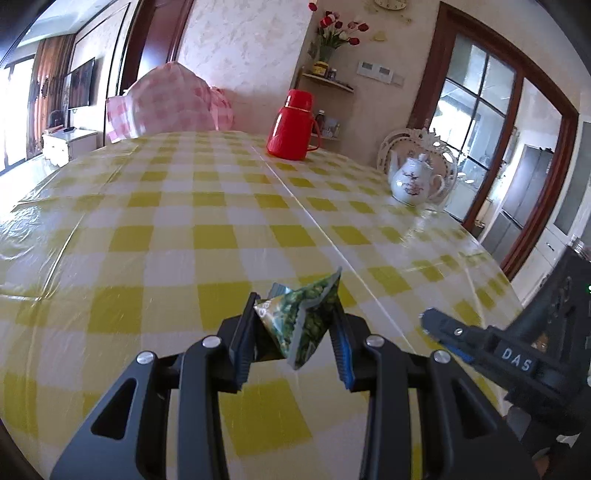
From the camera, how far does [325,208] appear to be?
45.1cm

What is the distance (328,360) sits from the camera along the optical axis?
0.183m

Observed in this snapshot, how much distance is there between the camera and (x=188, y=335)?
0.167m

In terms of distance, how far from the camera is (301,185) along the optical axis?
1.720 ft

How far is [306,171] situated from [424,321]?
55.4cm

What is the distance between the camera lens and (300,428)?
126mm

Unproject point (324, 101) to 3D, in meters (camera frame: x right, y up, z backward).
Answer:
(0.191, 0.922, -1.272)

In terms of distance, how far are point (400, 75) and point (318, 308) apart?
165.9 centimetres

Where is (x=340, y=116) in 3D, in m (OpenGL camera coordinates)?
(0.311, 0.852, -1.353)

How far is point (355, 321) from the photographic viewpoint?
0.310 ft

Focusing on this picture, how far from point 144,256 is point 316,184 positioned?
44.2cm

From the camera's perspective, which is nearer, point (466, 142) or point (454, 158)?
point (454, 158)

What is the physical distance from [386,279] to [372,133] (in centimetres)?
136.6

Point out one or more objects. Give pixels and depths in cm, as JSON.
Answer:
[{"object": "teapot", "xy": [415, 183], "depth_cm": 59.5}, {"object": "green snack packet", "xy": [301, 321], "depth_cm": 8.7}, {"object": "red thermos", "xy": [291, 129], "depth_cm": 65.3}, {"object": "bench", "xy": [166, 240], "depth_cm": 25.3}]

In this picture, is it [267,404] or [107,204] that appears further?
[107,204]

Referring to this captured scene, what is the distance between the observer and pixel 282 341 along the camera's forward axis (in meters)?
0.088

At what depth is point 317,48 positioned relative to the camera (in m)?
1.050

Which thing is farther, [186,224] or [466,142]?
[466,142]
